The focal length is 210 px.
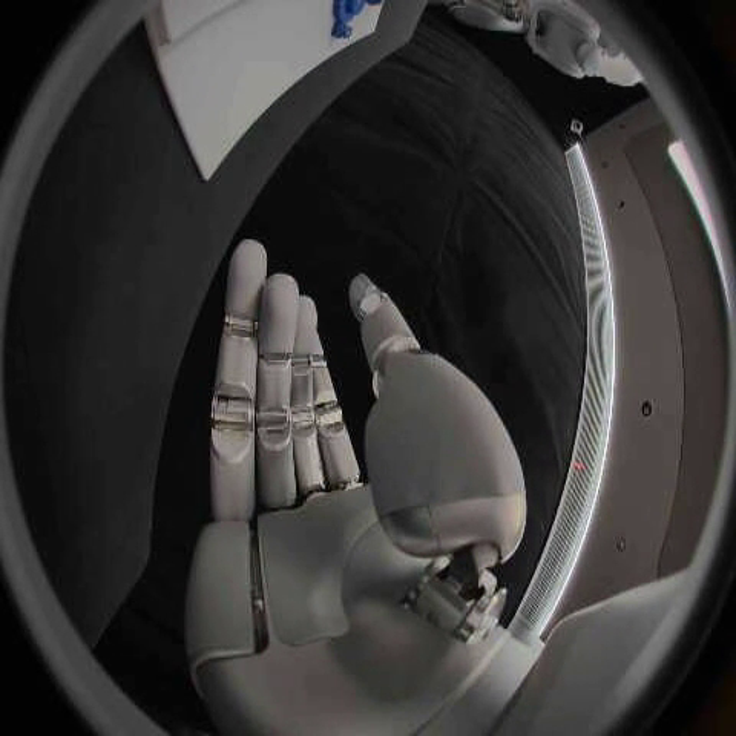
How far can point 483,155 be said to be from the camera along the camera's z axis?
2.514 feet

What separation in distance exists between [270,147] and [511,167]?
4.586 feet

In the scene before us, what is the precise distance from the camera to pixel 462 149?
0.73m

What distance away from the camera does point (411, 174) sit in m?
0.64

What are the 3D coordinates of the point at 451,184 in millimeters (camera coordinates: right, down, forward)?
(384, -634, 712)

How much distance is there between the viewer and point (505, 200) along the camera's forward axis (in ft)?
2.64

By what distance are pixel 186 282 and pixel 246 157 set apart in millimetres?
130

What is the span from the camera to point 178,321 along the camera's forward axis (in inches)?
7.00

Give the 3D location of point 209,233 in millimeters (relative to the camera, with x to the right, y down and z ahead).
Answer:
(-170, -118, 172)

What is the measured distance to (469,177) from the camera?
0.75m

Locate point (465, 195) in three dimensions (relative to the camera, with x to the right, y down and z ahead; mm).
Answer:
(463, -622, 741)

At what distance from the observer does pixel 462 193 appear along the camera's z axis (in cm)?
73.7

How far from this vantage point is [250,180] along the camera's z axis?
0.19 meters

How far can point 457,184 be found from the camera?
72.7 cm
